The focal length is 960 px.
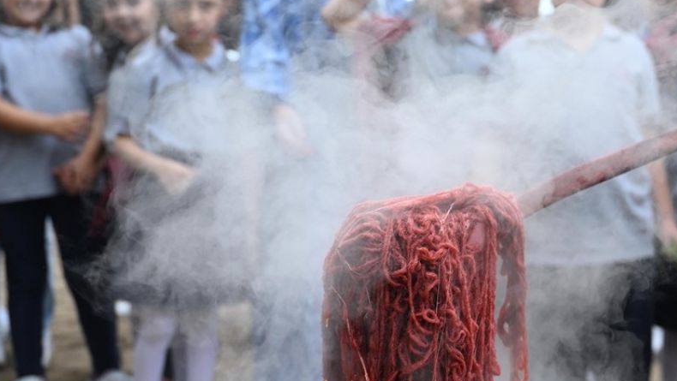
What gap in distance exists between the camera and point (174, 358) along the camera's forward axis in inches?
177

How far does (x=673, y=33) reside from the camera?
3.81 metres

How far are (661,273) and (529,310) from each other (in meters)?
0.86

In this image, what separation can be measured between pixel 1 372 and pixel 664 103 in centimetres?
358

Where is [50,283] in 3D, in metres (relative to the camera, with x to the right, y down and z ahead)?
(-1.55, 0.50, 5.22)

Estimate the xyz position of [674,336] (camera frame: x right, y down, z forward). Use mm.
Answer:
(1425, 617, 4054)

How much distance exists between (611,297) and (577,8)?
1.11 m

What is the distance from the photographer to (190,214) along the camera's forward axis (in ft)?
11.2

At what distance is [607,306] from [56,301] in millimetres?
4446

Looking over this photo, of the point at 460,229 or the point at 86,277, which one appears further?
the point at 86,277

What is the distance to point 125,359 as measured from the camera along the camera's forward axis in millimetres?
5449

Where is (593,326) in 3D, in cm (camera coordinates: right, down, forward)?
(97, 52, 366)

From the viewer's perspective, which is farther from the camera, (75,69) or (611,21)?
(75,69)

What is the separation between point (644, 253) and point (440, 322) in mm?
1941

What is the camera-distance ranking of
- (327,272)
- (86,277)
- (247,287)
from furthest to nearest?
(86,277), (247,287), (327,272)

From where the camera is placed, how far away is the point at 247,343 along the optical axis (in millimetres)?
5469

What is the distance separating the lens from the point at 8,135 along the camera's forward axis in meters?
4.33

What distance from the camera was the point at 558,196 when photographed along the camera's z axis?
2.05m

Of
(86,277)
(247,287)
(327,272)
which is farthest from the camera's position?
(86,277)

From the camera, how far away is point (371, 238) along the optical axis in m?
1.94

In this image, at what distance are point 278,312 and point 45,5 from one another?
2.00 meters

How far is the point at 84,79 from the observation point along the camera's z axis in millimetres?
4458
